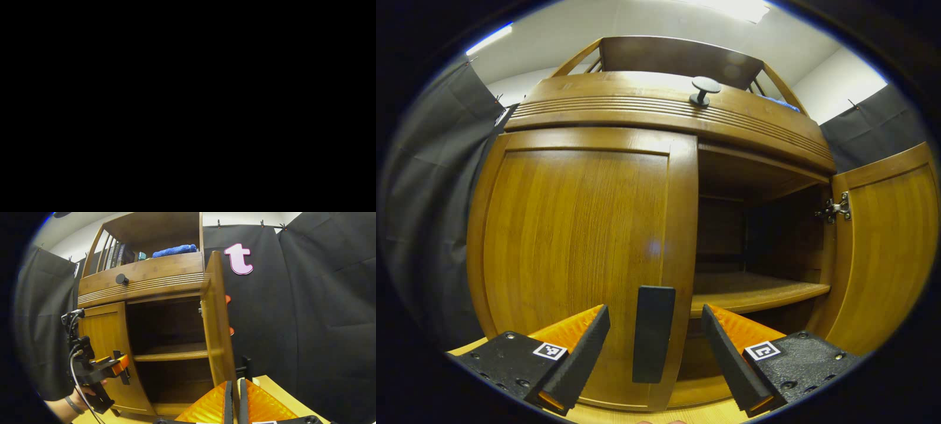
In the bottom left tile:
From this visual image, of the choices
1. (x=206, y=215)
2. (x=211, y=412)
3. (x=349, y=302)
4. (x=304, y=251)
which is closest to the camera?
(x=211, y=412)

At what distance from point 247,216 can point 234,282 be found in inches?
57.03

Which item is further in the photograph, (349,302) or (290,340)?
(290,340)

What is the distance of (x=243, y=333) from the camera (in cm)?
97.3

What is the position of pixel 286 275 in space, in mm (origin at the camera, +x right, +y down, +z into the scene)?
(733, -388, 921)

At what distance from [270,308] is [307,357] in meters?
0.511

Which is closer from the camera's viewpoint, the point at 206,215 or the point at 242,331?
the point at 242,331

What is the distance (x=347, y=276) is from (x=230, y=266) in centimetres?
80.4

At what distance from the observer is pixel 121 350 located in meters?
0.520

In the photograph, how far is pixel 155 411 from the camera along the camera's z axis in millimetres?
507

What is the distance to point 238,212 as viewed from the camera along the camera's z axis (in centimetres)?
150.4

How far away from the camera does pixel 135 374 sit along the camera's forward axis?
510 millimetres

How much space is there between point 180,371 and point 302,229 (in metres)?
1.506

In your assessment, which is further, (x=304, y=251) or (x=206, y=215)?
(x=206, y=215)

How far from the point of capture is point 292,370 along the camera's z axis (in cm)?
87.7

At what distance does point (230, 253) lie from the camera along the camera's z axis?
3.269 ft

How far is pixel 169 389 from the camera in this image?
81.8 centimetres

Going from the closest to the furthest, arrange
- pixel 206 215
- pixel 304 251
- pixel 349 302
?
pixel 349 302 → pixel 304 251 → pixel 206 215

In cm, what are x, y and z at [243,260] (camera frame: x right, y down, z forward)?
(38.9, -48.8, 98.4)

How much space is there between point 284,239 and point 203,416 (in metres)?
1.440

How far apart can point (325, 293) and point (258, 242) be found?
0.699 meters

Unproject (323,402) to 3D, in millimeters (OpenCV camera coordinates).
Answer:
(860, 703, 541)

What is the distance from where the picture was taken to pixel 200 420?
0.076m
